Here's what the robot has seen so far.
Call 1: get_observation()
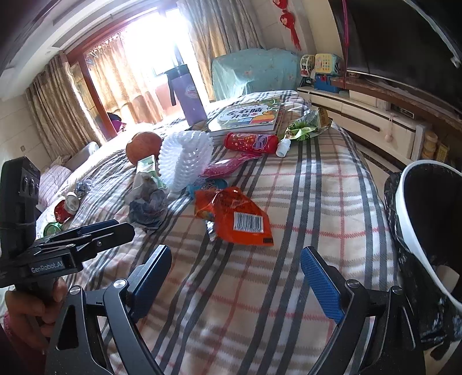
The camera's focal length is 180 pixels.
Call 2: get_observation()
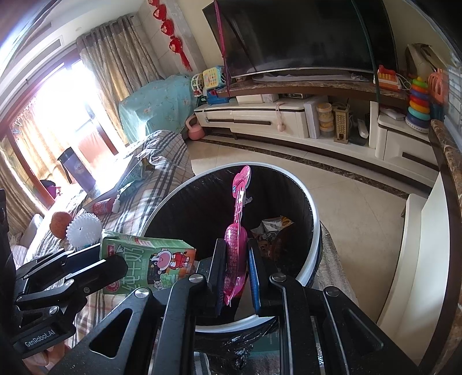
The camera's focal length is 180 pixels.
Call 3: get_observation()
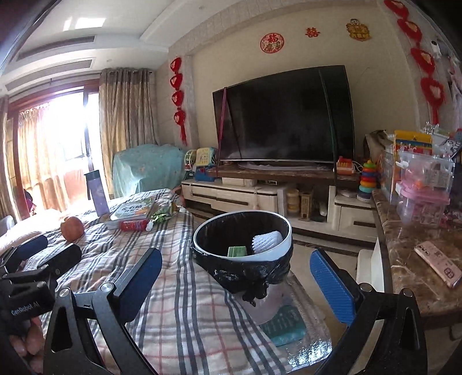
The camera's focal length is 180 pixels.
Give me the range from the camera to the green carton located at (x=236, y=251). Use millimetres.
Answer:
It's 305 millimetres away.
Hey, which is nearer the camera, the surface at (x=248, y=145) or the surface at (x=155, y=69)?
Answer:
Pretty sure it's the surface at (x=248, y=145).
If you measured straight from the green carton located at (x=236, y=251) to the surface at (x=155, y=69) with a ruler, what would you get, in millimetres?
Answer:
I get 3298 millimetres.
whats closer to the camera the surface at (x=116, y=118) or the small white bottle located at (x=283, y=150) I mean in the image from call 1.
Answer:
The small white bottle located at (x=283, y=150) is closer to the camera.
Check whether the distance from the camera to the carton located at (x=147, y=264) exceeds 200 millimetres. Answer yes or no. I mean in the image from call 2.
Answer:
no
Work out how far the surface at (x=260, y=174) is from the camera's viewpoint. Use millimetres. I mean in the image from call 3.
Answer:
I'd estimate 1260 millimetres.
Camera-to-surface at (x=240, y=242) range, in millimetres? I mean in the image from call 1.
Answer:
Estimated at 137 millimetres.
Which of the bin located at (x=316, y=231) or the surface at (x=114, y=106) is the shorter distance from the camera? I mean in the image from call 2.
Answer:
Pretty sure it's the bin located at (x=316, y=231).
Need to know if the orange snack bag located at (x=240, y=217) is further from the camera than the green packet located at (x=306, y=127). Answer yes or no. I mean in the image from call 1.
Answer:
no
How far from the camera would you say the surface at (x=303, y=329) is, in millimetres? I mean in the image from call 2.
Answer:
It's roughly 45 millimetres from the lens.
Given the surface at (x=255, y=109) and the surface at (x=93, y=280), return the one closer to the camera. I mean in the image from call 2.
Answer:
Closer: the surface at (x=93, y=280)
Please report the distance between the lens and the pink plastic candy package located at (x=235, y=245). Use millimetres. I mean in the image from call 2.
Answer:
I'd estimate 111 millimetres.
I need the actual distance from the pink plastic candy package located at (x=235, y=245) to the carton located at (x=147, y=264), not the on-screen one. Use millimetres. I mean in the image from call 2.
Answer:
About 73 millimetres apart.
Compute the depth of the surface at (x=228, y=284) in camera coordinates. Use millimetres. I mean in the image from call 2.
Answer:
About 105 millimetres from the camera.
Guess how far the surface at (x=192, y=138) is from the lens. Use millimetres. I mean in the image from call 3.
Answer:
Roughly 2023 millimetres from the viewpoint.
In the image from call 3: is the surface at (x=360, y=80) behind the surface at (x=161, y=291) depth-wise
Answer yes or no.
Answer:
yes
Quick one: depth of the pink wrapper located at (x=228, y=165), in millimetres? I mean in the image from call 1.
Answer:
Close to 214 millimetres.
